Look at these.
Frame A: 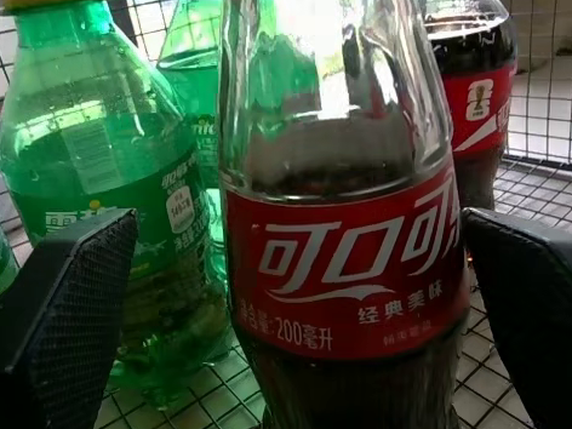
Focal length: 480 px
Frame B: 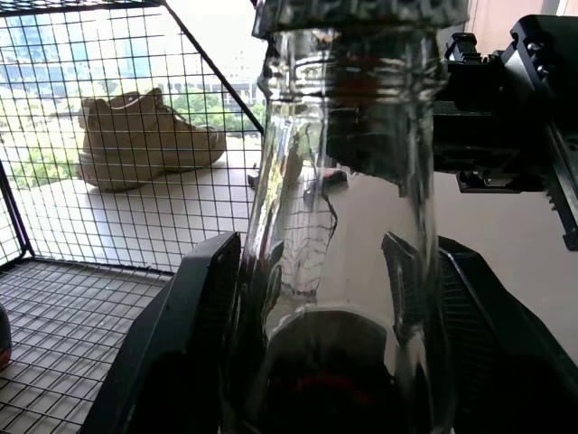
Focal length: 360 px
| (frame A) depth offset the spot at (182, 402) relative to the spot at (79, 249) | 11 cm. |
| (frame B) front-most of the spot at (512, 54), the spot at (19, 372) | The spot at (512, 54). |
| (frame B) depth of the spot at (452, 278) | 7 cm. |
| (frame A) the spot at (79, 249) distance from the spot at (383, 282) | 5 cm. |
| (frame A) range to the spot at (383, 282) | 8 cm. |
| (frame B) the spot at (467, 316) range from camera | 6 cm. |
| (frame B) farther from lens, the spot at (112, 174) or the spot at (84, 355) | The spot at (112, 174). |
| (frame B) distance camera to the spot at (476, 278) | 7 cm. |
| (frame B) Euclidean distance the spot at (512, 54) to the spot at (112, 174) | 50 cm. |
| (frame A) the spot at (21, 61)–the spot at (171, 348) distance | 11 cm. |
